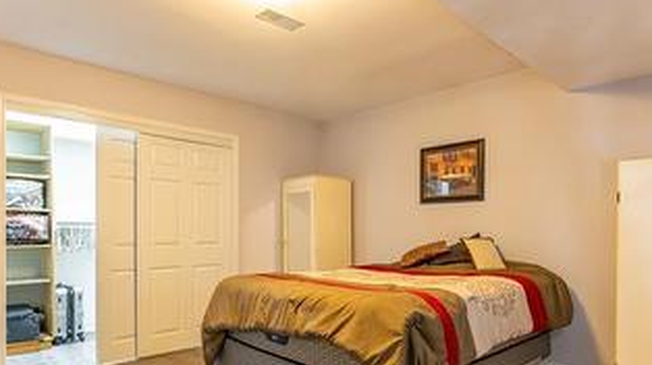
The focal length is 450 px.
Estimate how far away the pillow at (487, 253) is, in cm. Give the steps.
Opposite edges: (464, 239), (506, 268)
Real size: about 39.1 cm
Size in pixels = sqrt((506 - 464)^2 + (268 - 239)^2) = 51 px
Distance from the camera = focal length * real size / size in pixels = 450 * 39.1 / 51 = 345.0 cm
